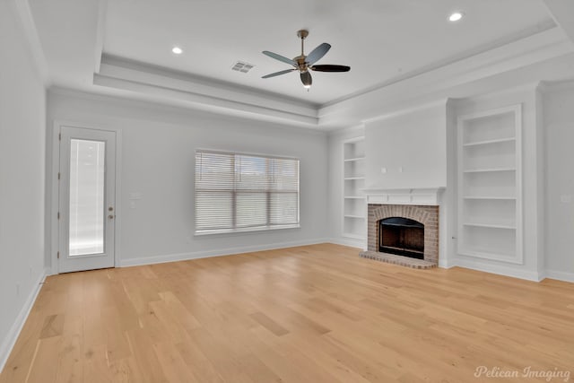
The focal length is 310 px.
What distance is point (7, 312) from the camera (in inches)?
95.4

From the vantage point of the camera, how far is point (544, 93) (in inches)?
177

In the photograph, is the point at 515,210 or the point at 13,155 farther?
the point at 515,210

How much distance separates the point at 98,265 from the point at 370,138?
217 inches

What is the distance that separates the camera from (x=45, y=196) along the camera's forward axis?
4.54m

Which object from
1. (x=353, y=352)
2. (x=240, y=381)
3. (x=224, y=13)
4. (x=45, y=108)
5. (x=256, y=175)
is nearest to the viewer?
(x=240, y=381)

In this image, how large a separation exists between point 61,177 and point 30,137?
4.76 feet

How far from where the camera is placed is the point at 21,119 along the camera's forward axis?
2.94m

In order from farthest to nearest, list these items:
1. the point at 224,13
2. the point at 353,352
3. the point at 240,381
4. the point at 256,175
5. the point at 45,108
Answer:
the point at 256,175 → the point at 45,108 → the point at 224,13 → the point at 353,352 → the point at 240,381

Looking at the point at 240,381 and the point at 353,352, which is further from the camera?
the point at 353,352

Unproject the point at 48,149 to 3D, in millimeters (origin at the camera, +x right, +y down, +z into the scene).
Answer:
(-3560, -630, 4570)

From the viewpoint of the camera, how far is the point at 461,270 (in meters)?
4.93

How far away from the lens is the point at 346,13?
131 inches

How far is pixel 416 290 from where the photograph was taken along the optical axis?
3.92m

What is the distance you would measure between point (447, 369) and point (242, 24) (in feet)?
12.6

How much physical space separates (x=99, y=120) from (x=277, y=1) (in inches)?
142

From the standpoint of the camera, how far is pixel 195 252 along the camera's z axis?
5824mm

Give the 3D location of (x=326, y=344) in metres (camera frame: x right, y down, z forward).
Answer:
(0.32, 1.25, 2.49)

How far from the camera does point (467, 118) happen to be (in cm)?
510

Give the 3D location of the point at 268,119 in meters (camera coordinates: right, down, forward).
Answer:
(-0.39, -1.51, 6.44)

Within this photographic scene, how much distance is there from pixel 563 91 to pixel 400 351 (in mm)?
4488

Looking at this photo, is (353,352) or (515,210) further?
(515,210)

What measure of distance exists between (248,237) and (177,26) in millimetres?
4165
